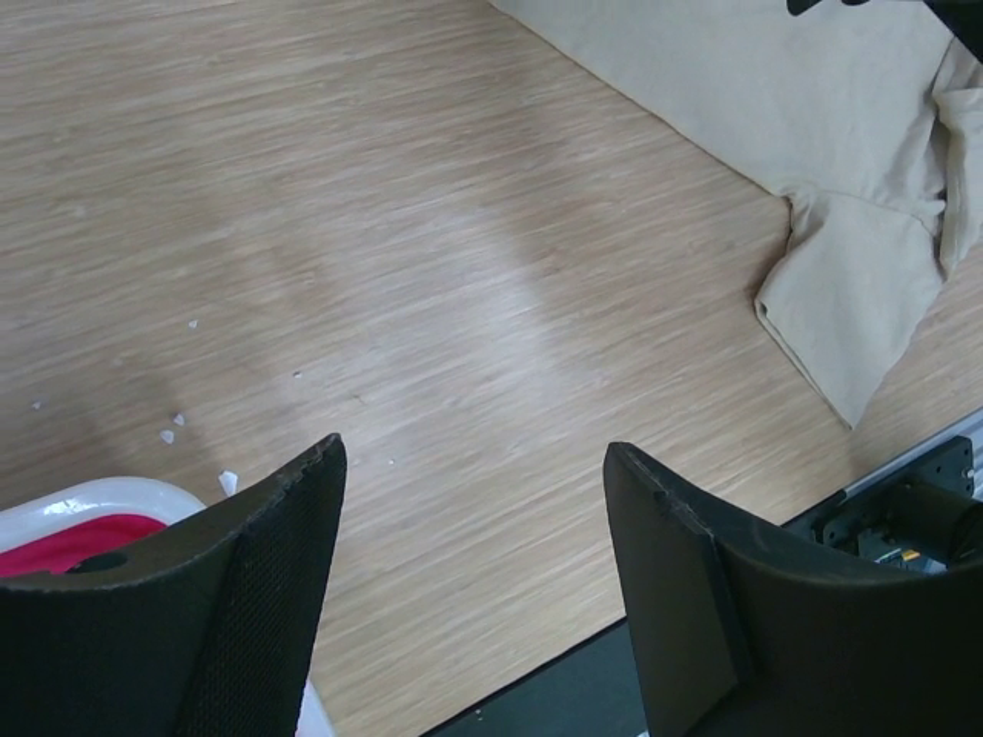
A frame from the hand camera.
1. If the end effector travels 0.2 meters straight along where it's pointed, does it stop short of the tan cloth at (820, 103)?
[A] No
[B] Yes
B
2. Looking at the gripper, is the tan cloth off to its left or its right?
[A] left
[B] right
B
